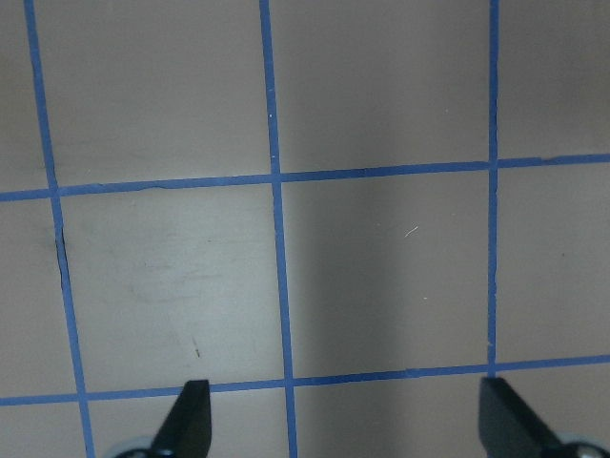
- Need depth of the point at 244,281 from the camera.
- approximately 498 millimetres
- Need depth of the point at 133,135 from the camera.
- approximately 471 millimetres
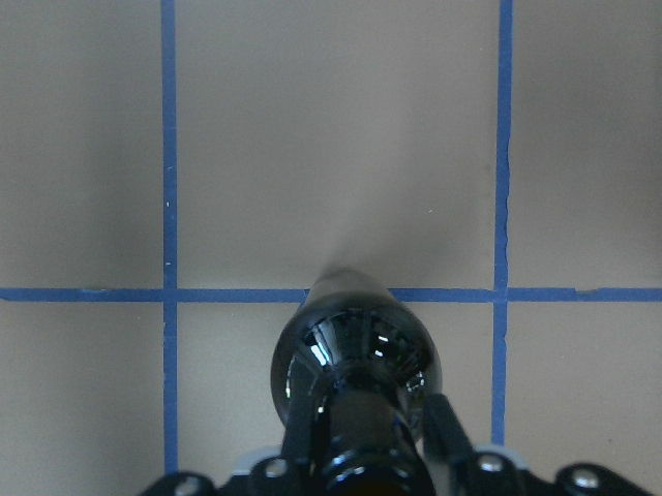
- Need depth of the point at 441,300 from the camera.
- approximately 350 millimetres
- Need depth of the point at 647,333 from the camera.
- approximately 350 millimetres
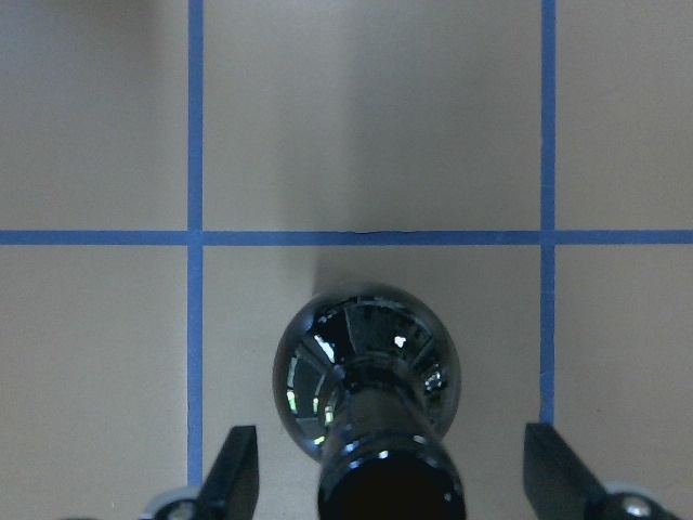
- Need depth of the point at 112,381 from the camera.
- approximately 339 millimetres
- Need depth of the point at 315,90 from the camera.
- approximately 340 millimetres
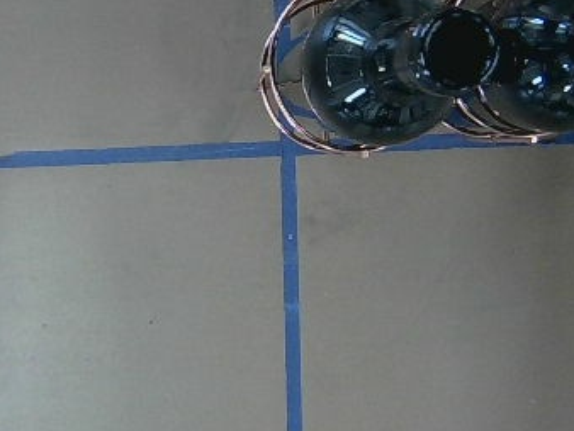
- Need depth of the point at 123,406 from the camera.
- approximately 511 millimetres
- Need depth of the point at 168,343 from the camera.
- approximately 510 millimetres
